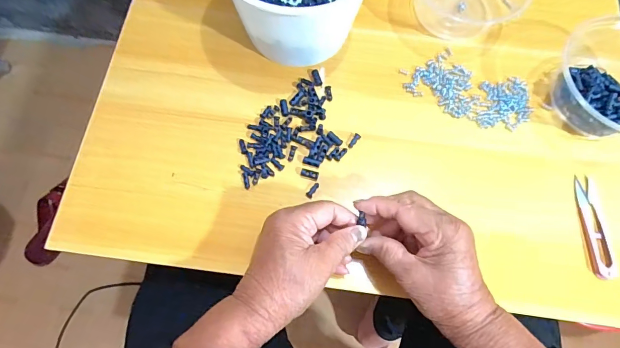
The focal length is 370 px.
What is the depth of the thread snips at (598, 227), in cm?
37.1
